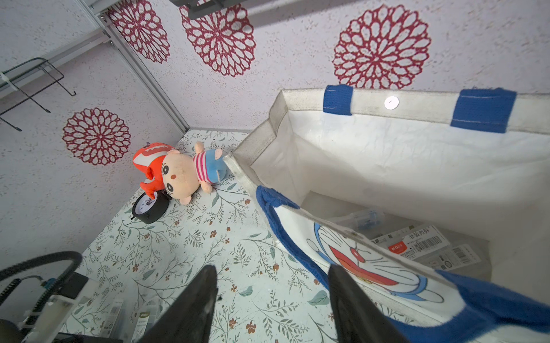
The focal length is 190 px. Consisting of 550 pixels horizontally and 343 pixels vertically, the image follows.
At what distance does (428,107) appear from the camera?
212 millimetres

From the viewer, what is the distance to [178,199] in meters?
0.53

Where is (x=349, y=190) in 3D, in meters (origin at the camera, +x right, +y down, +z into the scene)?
(0.136, 0.038, 0.343)

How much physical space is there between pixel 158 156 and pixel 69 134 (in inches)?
9.93

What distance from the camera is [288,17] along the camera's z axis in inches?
15.62

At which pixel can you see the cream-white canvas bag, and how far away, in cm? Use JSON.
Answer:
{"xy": [387, 154], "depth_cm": 24.9}

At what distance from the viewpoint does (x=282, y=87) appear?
52.5 centimetres

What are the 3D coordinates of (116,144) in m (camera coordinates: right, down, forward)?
(-0.543, -0.075, 0.665)

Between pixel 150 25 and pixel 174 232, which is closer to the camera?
pixel 174 232

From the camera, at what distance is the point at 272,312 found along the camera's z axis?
0.32m

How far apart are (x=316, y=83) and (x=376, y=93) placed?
0.26m

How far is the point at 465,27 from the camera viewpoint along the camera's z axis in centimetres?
30.5

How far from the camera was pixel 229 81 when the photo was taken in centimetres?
58.0

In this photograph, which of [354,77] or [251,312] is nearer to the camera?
[251,312]

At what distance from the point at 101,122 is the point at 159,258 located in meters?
0.47

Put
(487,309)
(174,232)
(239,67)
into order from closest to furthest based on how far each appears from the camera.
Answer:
1. (487,309)
2. (174,232)
3. (239,67)

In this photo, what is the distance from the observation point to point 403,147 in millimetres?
235

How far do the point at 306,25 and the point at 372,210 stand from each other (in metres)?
0.37
